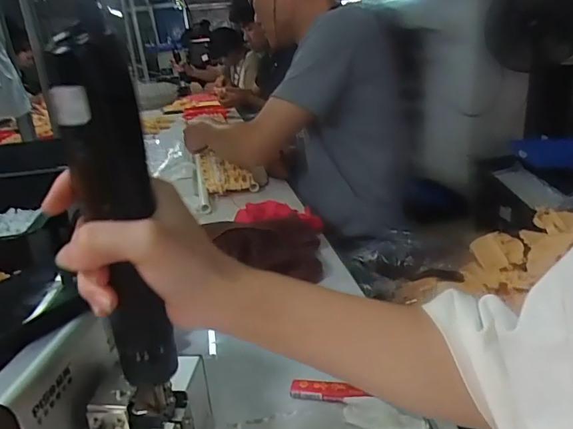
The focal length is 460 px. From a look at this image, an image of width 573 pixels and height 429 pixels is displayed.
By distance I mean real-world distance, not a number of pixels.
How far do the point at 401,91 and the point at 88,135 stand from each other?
1009 mm

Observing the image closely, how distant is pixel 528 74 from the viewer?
7.699ft

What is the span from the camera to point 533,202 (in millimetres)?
1972

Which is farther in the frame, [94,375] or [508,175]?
[508,175]

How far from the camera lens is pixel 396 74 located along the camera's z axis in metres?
1.095

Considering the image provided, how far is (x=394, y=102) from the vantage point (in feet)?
3.708

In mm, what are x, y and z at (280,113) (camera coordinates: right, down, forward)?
(-13, -204, 928)

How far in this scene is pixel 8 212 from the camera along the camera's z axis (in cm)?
86.4

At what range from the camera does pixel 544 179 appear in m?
2.016

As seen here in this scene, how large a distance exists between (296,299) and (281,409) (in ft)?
0.610

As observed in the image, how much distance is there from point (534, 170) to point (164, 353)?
7.069 ft

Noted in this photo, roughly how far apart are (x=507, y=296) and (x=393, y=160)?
20.16 inches

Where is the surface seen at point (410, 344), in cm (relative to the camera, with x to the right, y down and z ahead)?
(7.8, 8.2, 29.0)

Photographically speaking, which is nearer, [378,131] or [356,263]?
[356,263]

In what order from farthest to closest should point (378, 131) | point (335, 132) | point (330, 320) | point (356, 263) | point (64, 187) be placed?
point (378, 131) > point (335, 132) > point (356, 263) > point (330, 320) > point (64, 187)

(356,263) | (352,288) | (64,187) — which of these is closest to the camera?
(64,187)

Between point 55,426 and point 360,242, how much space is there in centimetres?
74.3

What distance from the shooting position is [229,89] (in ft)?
6.547

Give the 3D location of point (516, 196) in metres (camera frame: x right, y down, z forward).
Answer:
(0.993, -0.079, 1.978)

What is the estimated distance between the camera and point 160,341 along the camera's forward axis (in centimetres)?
27.6

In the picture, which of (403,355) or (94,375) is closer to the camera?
(403,355)

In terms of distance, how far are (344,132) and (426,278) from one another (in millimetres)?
385

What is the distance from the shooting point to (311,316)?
0.272 m
